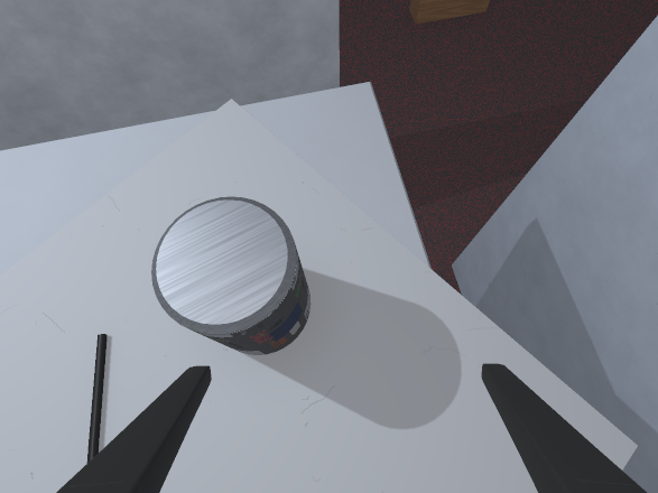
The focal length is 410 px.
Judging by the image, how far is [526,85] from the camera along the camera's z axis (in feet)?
4.52

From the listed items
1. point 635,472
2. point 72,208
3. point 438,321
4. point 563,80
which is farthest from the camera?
point 563,80

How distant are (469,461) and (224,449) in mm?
162

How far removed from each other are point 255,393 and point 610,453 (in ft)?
0.79

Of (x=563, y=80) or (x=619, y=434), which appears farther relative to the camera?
(x=563, y=80)

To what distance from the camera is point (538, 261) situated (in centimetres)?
70.7

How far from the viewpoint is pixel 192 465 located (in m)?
0.27

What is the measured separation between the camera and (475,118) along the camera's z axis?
1.34 m

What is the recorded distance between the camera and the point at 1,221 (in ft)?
1.12

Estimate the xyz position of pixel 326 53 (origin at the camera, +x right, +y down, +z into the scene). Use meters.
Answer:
(-0.003, -0.276, 0.574)

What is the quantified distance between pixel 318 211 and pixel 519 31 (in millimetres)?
1537

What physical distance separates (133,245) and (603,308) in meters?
0.60

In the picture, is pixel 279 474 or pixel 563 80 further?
pixel 563 80

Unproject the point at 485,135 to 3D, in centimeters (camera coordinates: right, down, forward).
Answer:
(51.5, -36.7, 131.4)

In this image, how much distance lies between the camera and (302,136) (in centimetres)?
36.1

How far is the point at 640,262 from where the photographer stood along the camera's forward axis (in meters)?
0.48

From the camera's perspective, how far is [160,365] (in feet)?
0.97
